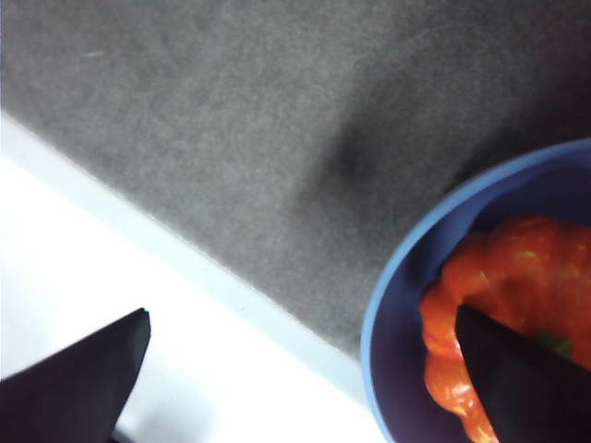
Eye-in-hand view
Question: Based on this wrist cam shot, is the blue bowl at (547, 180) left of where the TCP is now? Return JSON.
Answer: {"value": false}

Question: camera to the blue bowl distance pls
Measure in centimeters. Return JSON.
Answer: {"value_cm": 14.8}

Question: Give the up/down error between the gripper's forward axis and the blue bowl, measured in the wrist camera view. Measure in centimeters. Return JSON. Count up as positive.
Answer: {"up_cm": 3.2}

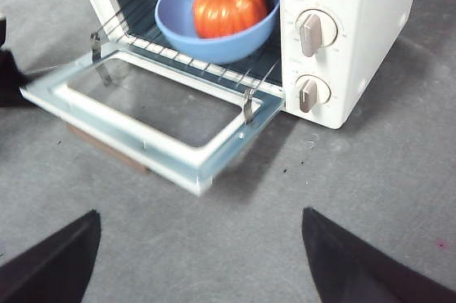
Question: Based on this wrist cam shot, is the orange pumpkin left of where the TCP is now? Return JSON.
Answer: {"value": false}

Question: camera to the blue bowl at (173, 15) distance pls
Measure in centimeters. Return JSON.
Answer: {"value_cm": 42.6}

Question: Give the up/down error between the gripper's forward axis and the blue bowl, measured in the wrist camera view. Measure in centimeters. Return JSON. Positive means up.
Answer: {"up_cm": 4.5}

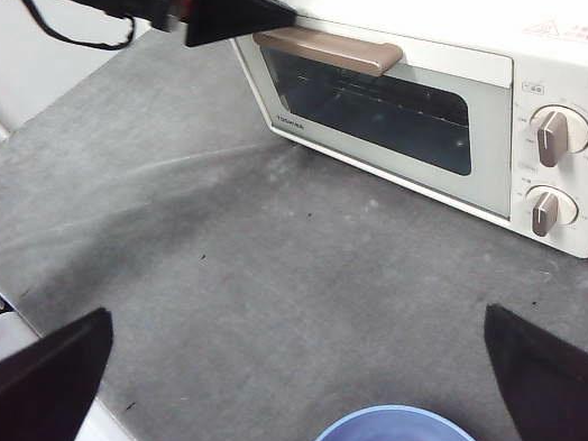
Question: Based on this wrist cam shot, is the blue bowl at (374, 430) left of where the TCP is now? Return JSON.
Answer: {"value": false}

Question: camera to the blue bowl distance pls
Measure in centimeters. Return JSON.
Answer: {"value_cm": 34.2}

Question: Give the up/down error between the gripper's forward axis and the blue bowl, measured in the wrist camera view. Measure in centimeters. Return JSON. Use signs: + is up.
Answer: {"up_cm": -19.5}

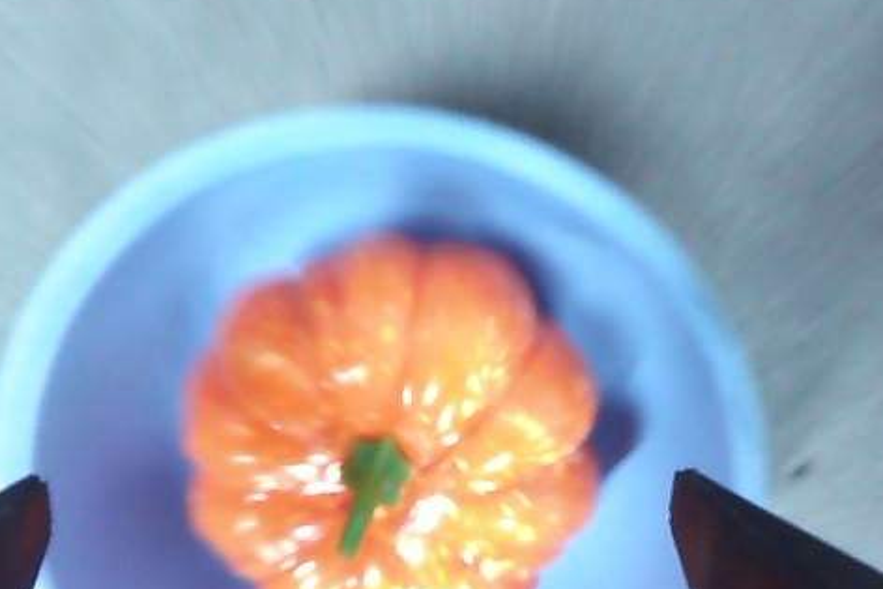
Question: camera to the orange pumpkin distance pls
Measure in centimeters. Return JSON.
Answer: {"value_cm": 14.9}

